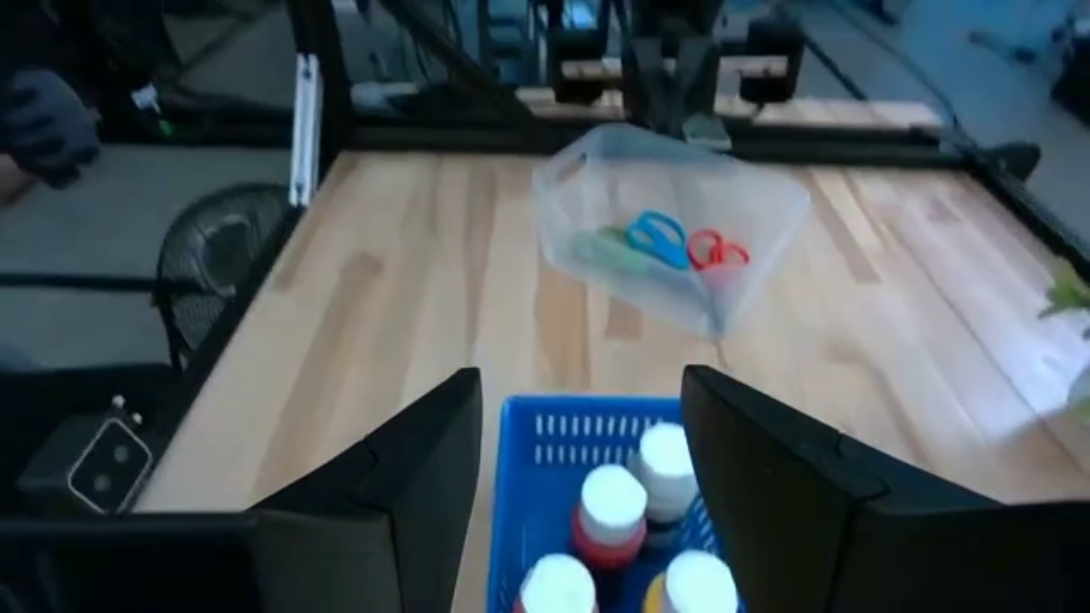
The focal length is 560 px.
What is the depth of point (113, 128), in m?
0.62
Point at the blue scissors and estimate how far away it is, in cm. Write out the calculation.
Position in the image: (653, 232)
Edges: (633, 223), (685, 248)
Apparent size = √((685 - 633)² + (248 - 223)²) = 58 px
Physical size ≈ 5.4 cm
Depth = focal length × physical size / apparent size = 560 × 5.4 / 58 = 52.1 cm
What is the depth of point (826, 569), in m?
0.07
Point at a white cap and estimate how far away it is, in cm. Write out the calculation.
Position in the image: (557, 586)
Edges: (523, 583), (593, 583)
Apparent size = 593 - 523 = 70 px
Physical size ≈ 2.5 cm
Depth = focal length × physical size / apparent size = 560 × 2.5 / 70 = 20.0 cm
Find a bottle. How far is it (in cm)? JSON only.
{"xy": [665, 474], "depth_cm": 23.8}
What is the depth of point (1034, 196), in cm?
56.9
